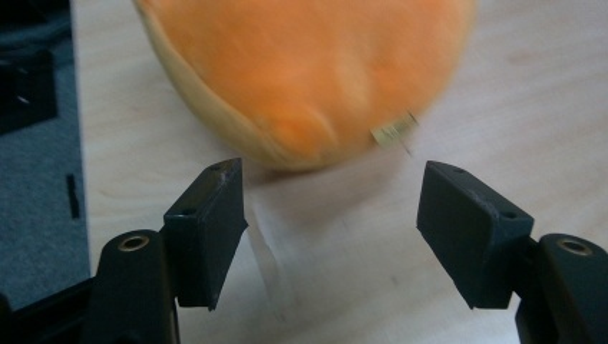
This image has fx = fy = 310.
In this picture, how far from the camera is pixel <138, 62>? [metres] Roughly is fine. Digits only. 0.22
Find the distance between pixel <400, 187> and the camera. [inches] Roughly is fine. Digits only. 7
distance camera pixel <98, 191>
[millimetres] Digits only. 173
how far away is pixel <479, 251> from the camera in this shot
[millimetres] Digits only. 76
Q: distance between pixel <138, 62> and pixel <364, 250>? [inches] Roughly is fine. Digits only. 8
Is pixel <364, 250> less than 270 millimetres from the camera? yes
